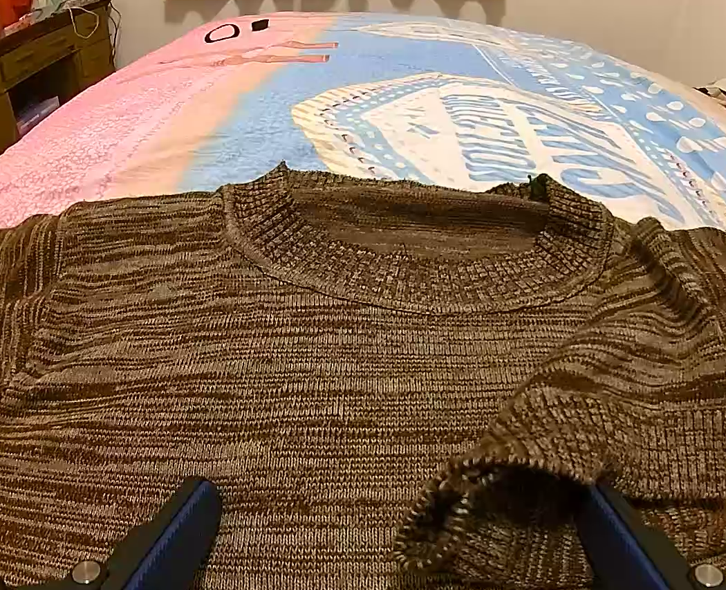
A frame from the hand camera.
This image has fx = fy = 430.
Pixel 238,316: how much farther than pixel 232,550? Use a full sentence. Answer: Along the optical axis, pixel 238,316 is offset behind pixel 232,550 by 2.1 in.
Identify whichever of pixel 379,127 and pixel 635,499 lies farther from the camera. Use a full sentence. Answer: Between pixel 379,127 and pixel 635,499, the more distant from the lens is pixel 379,127.
the depth at pixel 290,557? Use a full sentence. Answer: The depth of pixel 290,557 is 3.4 in.
